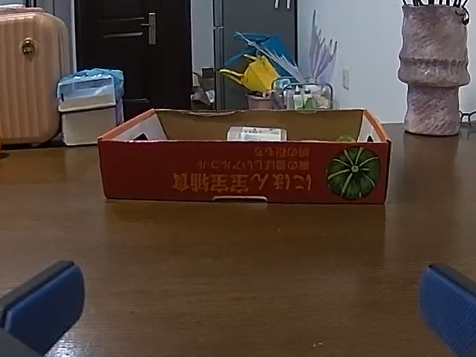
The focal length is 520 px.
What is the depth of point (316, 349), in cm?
29.7
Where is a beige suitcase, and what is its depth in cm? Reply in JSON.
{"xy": [10, 53], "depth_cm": 81.2}
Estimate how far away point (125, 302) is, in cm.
35.4
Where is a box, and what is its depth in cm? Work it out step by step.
Pixel: (173, 156)
Edge pixels: (99, 156), (389, 157)
Size in pixels = √((389 - 99)² + (157 - 156)²) = 290 px
Real size ≈ 32.2 cm
Depth = focal length × real size / size in pixels = 520 × 32.2 / 290 = 57.7 cm
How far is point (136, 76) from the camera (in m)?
5.067
